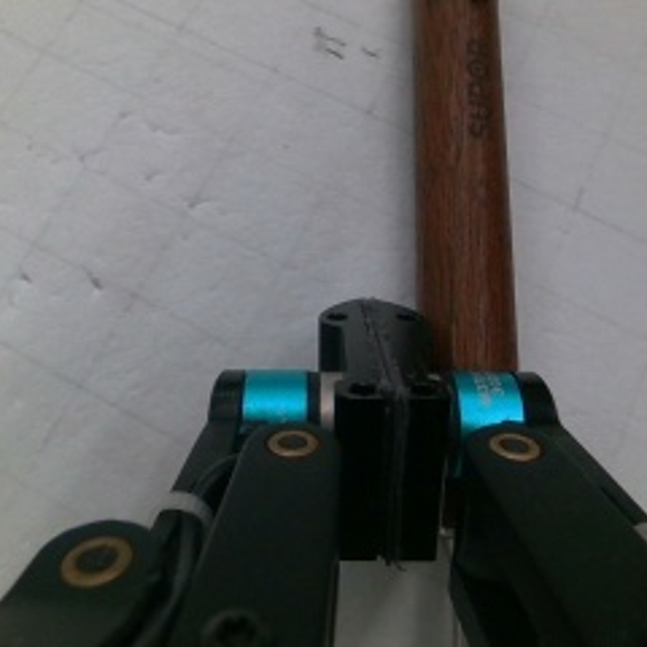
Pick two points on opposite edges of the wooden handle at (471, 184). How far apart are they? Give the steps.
Real size ≈ 1.5 cm
Edge pixels: (415, 188), (504, 183)
Size in pixels = √((504 - 415)² + (188 - 183)²) = 89 px
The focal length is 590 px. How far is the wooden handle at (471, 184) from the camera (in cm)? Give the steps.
Depth = focal length × real size / size in pixels = 590 × 1.5 / 89 = 9.9 cm
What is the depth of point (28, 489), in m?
0.106
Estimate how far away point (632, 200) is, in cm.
12.4
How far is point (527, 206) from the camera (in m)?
0.122
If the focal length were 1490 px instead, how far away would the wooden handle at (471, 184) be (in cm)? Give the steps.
Depth = focal length × real size / size in pixels = 1490 × 1.5 / 89 = 25.1 cm
